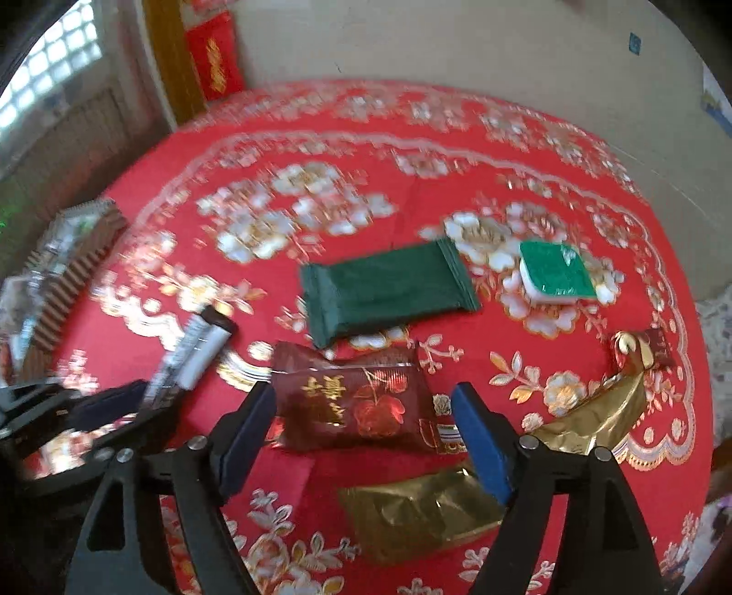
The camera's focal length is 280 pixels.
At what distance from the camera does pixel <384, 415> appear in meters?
0.103 m.
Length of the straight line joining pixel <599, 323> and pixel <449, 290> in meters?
0.112 m.
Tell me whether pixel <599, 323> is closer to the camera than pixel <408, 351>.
No.
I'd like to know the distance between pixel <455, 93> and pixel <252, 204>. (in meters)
0.431 m.
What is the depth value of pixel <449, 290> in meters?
0.148 m.
